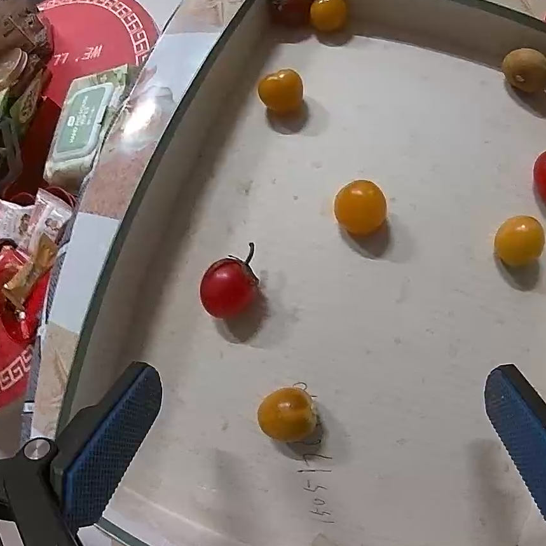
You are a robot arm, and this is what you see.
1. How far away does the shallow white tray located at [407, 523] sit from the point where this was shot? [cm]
13.3 centimeters
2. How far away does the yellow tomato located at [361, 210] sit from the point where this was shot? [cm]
15.1 centimeters
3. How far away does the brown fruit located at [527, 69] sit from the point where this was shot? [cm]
16.5 centimeters
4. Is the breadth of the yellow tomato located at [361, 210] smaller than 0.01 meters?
Nope
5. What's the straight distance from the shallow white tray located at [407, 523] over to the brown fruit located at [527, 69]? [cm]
22.0 centimeters
